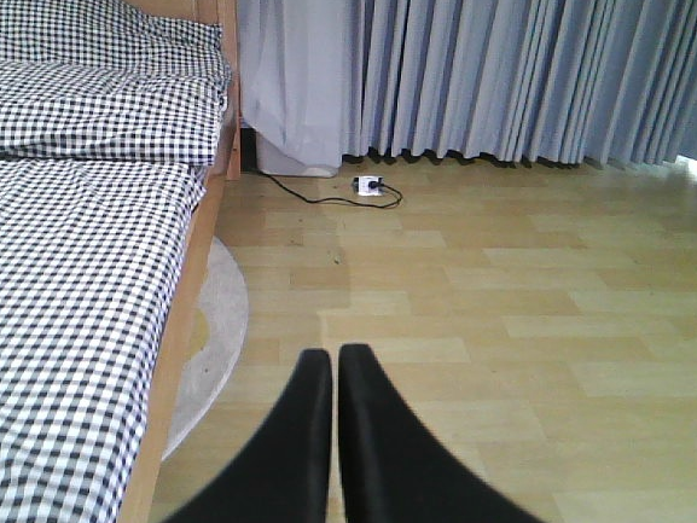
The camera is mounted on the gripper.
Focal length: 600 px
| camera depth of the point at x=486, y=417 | 55.3 inches |
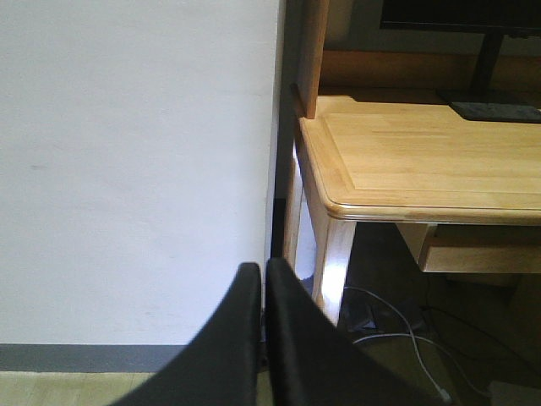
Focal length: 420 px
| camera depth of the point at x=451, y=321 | 53.3 inches |
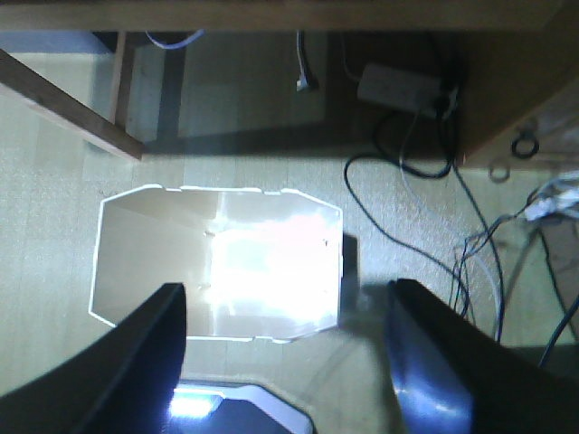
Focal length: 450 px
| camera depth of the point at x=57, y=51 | 44.7 inches |
